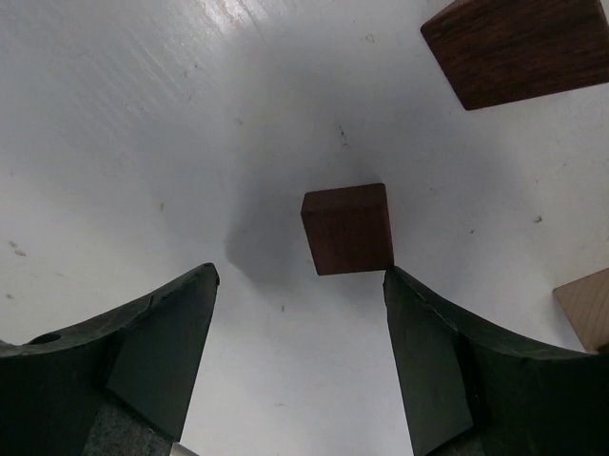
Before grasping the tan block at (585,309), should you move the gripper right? Yes
